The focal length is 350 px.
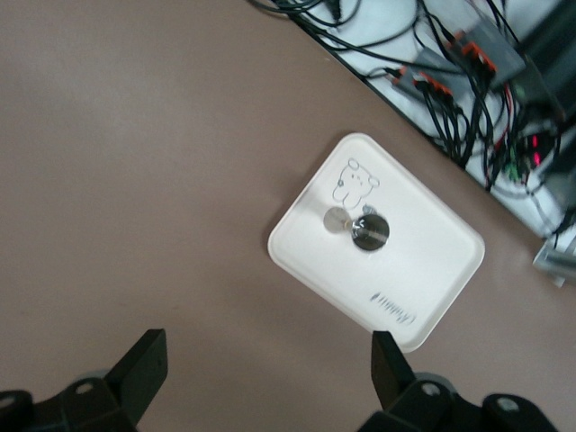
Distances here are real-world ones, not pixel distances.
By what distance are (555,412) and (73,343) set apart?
2.726 feet

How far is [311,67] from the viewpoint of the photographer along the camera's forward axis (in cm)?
47.7

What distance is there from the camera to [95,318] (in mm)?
460

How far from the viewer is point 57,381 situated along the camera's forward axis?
46.0 centimetres

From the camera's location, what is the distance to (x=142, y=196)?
17.83 inches

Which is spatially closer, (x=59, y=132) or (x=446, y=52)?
(x=59, y=132)

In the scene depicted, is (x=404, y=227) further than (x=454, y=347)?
No

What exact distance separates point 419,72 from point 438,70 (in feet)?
0.095

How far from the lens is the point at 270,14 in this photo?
1.501ft

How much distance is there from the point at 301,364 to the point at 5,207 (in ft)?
1.471

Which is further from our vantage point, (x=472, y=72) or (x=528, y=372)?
(x=528, y=372)

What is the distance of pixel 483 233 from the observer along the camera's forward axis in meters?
0.566

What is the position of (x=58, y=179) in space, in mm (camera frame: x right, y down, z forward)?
(-289, -50, 430)

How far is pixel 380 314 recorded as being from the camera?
54.5cm

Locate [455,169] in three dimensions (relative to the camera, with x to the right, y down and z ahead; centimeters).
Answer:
(25.7, -7.8, 54.1)

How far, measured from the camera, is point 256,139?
47.4 cm

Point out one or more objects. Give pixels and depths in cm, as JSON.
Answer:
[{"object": "tray", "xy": [433, 270], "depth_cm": 55.5}]

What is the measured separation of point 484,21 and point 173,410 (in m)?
0.722
